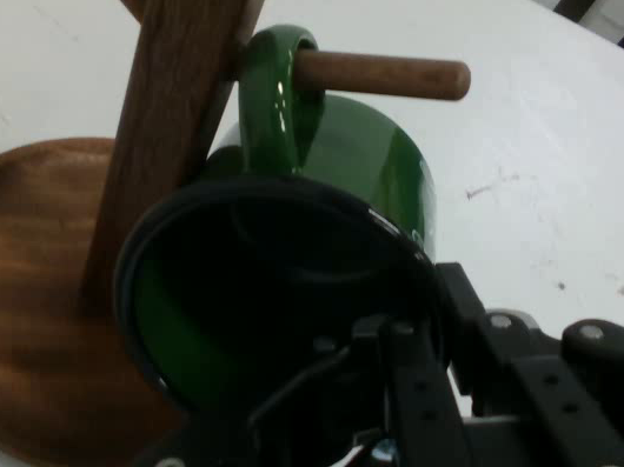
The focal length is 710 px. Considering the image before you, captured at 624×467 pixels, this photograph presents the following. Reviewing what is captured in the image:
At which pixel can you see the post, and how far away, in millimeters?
[188, 82], 165 millimeters

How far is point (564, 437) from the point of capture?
0.335 ft

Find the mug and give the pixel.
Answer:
(390, 168)

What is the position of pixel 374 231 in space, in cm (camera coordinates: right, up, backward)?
(1.4, 0.1, -15.8)

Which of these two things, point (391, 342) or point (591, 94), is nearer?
point (391, 342)

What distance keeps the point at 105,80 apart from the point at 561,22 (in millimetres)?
410

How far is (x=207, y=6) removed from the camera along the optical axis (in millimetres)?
151

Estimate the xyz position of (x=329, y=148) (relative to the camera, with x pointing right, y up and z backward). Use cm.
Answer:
(0.4, 2.1, -17.6)

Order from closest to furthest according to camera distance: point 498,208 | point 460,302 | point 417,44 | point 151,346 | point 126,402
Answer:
point 460,302
point 151,346
point 126,402
point 498,208
point 417,44

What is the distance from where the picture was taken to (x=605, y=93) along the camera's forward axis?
1.833 feet

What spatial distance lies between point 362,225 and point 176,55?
0.057 meters

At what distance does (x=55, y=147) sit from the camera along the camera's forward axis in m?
0.290

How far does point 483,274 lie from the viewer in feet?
1.263

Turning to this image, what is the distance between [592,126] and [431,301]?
1.337 ft

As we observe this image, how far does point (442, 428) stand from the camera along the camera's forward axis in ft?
0.352

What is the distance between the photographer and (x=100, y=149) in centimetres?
29.9

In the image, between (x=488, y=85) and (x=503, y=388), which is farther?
(x=488, y=85)

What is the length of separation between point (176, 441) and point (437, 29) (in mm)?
460

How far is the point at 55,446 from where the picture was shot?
228mm
